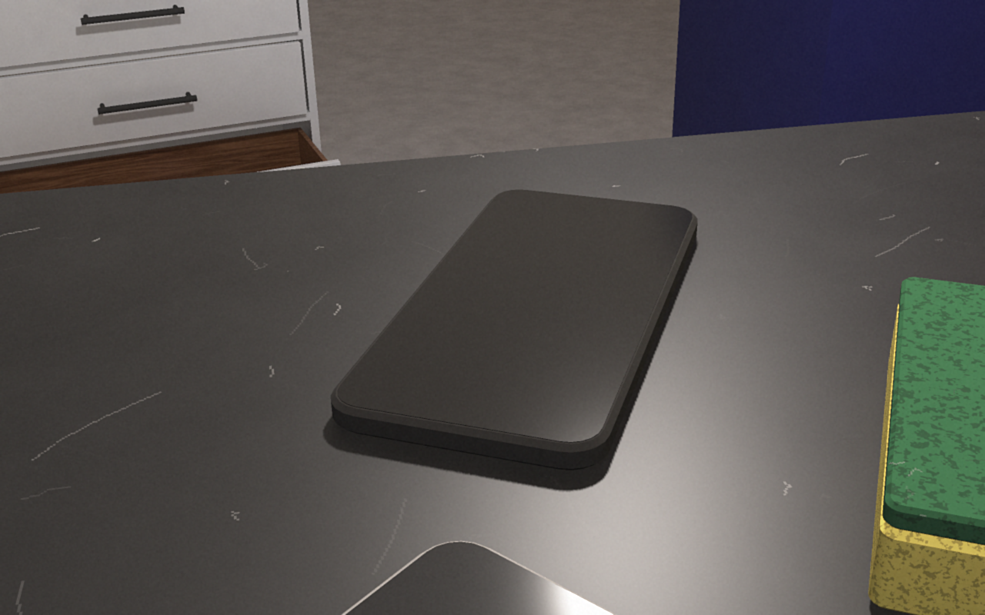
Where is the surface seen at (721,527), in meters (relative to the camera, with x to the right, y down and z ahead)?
(0.053, 0.051, 0.268)

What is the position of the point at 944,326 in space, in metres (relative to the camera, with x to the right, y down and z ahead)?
(0.115, 0.005, 0.293)

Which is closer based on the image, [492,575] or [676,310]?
[492,575]

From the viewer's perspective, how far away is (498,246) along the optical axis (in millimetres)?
386

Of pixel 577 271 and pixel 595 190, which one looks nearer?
pixel 577 271

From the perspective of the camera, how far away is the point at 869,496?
0.909 ft

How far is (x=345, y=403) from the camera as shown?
0.302 metres

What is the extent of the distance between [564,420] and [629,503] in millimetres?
29

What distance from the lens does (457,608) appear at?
0.768ft

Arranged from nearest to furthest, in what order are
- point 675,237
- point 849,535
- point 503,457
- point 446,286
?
point 849,535 < point 503,457 < point 446,286 < point 675,237

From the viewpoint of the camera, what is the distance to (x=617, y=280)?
14.26 inches

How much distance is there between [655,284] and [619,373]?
0.179 ft

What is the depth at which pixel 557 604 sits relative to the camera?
9.23 inches

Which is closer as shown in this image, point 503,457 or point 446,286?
point 503,457

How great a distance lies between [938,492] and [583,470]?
87 mm

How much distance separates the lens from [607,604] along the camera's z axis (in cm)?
24.6

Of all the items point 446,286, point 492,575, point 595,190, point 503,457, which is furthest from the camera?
point 595,190

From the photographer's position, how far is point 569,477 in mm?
286

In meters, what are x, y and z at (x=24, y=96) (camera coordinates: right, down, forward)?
(-0.773, -0.348, 1.905)

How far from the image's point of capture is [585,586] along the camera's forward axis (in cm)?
25.1

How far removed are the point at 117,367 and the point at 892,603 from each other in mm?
220

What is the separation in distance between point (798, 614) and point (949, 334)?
0.089 metres

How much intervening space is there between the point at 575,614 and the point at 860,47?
4.603 ft
